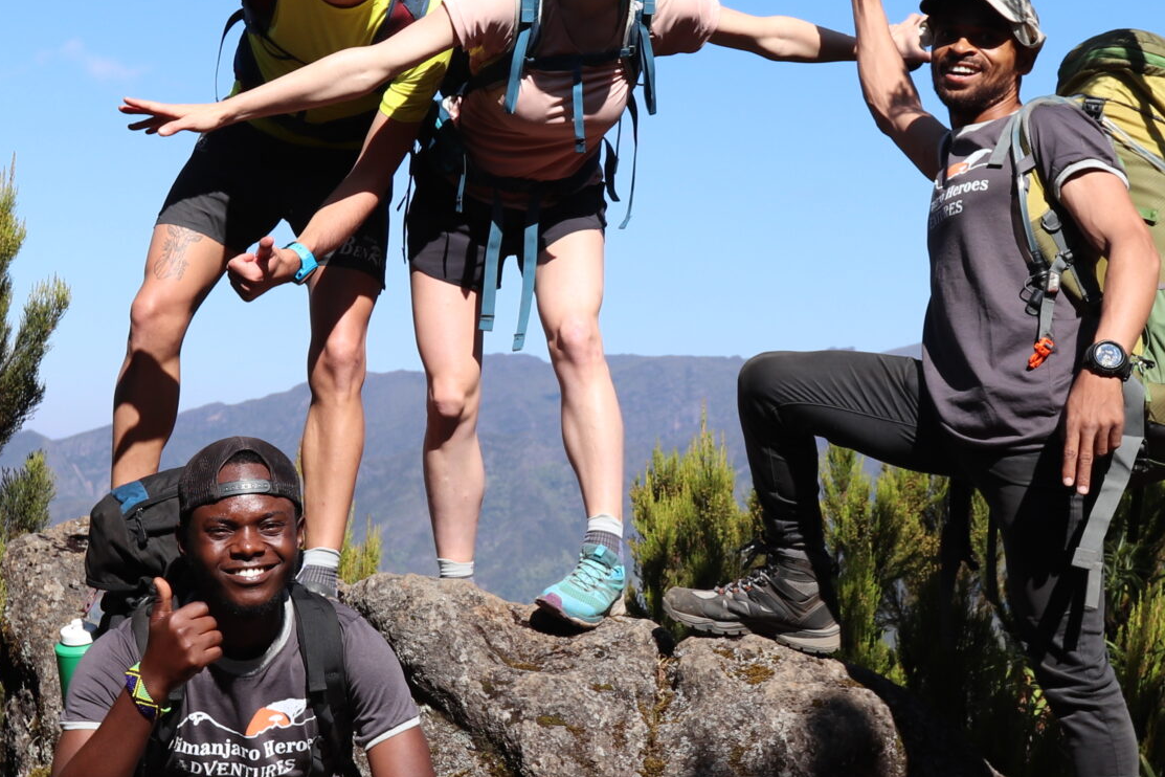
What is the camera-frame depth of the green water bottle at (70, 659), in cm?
421.9
